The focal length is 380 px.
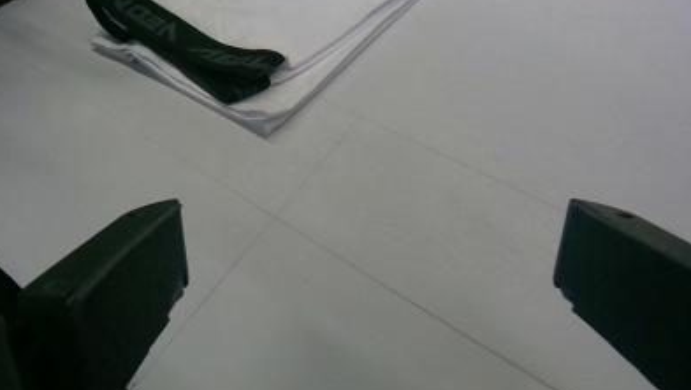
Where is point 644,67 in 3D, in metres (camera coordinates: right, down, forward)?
(0.214, -0.091, 0.278)

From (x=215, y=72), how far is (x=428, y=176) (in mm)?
158

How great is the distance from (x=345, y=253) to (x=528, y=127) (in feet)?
0.484

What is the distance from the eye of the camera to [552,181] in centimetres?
22.8

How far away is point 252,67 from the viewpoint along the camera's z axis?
0.820 ft

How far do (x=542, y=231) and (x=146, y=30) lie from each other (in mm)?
299

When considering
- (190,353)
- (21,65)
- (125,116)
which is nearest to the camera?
(190,353)

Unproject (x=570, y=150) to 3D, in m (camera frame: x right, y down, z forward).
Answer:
(0.140, -0.028, 0.241)

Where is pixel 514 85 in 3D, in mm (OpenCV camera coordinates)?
(118, -77, 270)

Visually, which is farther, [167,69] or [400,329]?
[167,69]

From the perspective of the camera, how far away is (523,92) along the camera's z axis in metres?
0.267

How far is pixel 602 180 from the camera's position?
228mm

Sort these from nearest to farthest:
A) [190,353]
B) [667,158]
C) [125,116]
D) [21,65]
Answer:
1. [190,353]
2. [667,158]
3. [125,116]
4. [21,65]

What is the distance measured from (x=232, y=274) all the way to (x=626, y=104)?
275mm

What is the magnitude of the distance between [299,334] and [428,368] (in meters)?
0.062

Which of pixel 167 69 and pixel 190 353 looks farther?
pixel 167 69

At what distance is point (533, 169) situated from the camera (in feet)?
0.764

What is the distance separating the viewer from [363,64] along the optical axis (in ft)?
0.933

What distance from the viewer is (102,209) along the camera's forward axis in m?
0.223

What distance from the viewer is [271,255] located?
0.207m

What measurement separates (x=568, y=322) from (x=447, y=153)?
0.111 meters

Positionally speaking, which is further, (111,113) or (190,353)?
(111,113)

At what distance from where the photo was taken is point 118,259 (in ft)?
0.217
